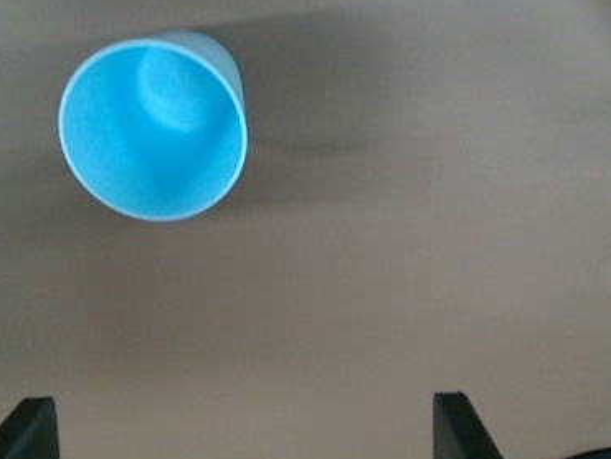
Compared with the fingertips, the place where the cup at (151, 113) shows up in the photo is higher.
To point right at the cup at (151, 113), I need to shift 0.062 m to the left and 0.069 m up.
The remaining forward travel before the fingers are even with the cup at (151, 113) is 0.191 m.
